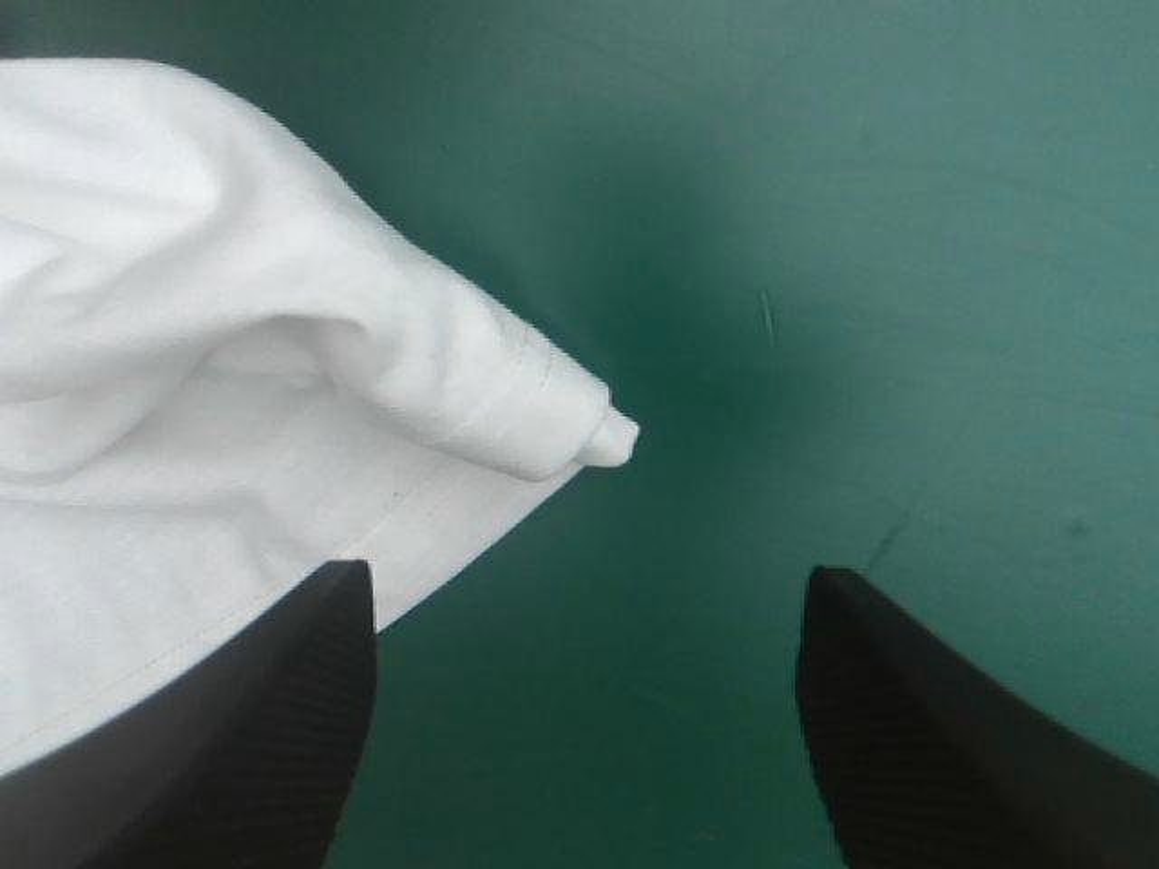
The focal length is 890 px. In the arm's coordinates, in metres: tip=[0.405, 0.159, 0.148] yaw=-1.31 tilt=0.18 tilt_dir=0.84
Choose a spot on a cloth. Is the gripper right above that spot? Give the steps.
Cloth: at (256, 390)
Where the gripper would land: (614, 483)
Gap right in the picture ≈ -0.072 m
Gap up in the picture ≈ 0.018 m
Picture right, in the arm's axes = (cos(yaw), sin(yaw)) = (cos(-1.31), sin(-1.31)) = (0.258, -0.966)
Picture up, in the arm's axes = (-sin(yaw), cos(yaw)) = (0.966, 0.258)
Move = gap right × picture right + gap up × picture up = -0.072 × (0.258, -0.966) + 0.018 × (0.966, 0.258) = (-0.001, 0.074) m
New position = tip + move = (0.405, 0.159) + (-0.001, 0.074) = (0.404, 0.233) m
Length of the move = √((-0.001)² + 0.074²) = 0.074 m
Lined up (within 0.02 m)? 0.074 ≥ 0.02, so no
